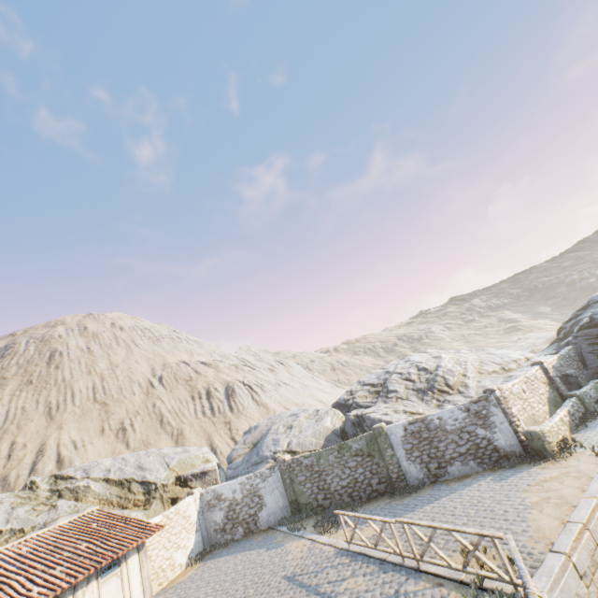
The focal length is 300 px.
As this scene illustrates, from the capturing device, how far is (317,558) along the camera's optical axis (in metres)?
11.7

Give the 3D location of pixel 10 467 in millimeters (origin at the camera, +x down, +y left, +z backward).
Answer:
(19249, 32899, -34125)

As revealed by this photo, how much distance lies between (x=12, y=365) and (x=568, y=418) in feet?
257

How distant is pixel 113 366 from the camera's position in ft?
190

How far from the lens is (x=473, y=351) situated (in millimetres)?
30328

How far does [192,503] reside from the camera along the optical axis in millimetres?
17938

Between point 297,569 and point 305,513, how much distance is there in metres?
5.56

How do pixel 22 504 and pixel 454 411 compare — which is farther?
pixel 22 504

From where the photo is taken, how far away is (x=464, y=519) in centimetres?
1050

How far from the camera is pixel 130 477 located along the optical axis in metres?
19.8

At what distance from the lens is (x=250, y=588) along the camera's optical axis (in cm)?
1138

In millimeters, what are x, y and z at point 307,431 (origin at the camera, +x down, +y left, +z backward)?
(9217, -619, -20844)

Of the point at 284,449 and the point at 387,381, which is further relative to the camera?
the point at 387,381

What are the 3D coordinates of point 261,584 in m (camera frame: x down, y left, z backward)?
(10.85, 1.44, -11.37)

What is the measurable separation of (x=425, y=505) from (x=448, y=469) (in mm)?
2774

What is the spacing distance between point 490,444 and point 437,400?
683cm

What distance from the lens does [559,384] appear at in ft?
57.0

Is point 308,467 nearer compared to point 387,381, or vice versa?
point 308,467

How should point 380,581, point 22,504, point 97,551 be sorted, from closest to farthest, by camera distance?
point 380,581
point 97,551
point 22,504

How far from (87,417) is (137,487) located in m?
32.3

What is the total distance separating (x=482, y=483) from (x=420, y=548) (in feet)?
15.7

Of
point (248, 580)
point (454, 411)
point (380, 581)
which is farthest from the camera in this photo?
point (454, 411)

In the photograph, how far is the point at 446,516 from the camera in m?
11.2
